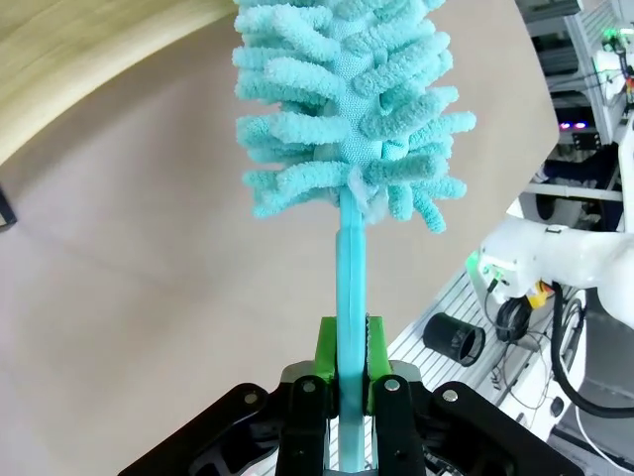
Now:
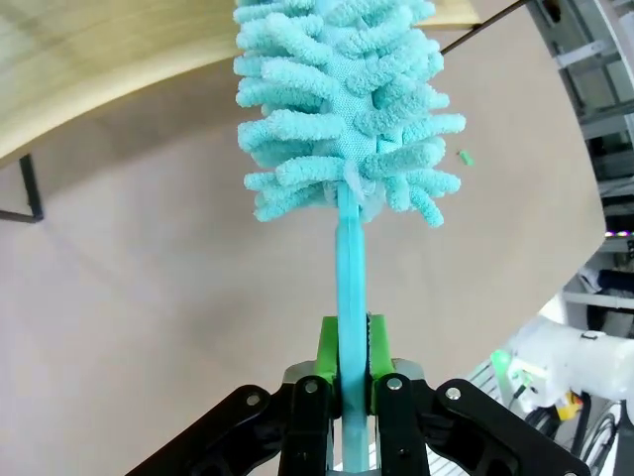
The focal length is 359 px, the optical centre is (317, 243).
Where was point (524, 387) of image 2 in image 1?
[496, 280]
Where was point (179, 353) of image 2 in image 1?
[190, 317]
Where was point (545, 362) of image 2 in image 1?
[514, 256]
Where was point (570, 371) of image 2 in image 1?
[538, 264]
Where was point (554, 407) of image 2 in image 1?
[525, 296]
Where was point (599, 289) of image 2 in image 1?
[546, 178]
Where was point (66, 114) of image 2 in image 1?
[52, 111]
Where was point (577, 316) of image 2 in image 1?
[527, 205]
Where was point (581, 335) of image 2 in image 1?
[546, 229]
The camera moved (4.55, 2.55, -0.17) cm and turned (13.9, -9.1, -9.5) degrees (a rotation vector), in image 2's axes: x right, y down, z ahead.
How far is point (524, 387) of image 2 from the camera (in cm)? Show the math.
In image 1: (496, 280)
Lens distortion: too large to triangulate
Estimated depth ≈ 57.9 cm
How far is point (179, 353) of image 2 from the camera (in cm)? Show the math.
In image 1: (190, 317)
Lens distortion: too large to triangulate
Estimated depth ≈ 31.4 cm
